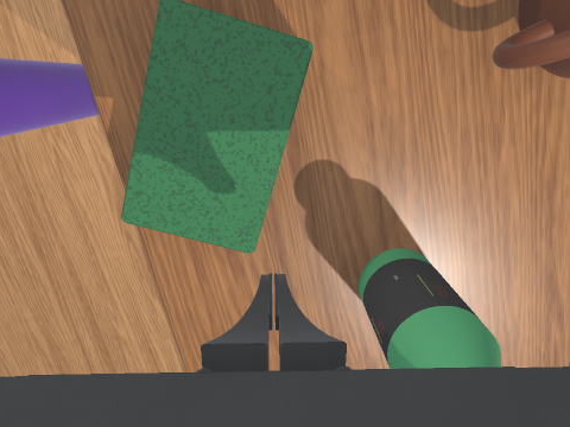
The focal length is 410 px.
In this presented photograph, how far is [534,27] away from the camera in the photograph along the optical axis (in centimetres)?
20.0

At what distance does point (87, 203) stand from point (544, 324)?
1.19 meters

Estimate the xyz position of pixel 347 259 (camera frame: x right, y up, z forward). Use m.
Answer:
(0.039, -0.029, 0.261)

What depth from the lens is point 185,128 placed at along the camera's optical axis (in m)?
0.20

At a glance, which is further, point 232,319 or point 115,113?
point 232,319

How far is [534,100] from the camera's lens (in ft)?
0.77

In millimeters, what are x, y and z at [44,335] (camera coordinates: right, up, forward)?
(-775, -392, 1326)

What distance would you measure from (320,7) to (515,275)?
204 mm

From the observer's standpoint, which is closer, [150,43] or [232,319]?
[150,43]

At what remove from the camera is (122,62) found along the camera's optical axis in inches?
8.65

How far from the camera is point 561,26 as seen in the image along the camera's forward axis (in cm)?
19.2

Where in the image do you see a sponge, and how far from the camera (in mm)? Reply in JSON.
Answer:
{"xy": [213, 125], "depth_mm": 195}

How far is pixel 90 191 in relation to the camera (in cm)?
118.5

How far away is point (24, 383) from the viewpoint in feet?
0.31

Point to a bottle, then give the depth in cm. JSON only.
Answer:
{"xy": [422, 316], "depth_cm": 19.1}

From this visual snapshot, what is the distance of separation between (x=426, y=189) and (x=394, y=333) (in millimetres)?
94

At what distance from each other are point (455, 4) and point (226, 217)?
0.535ft

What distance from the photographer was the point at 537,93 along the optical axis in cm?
23.3
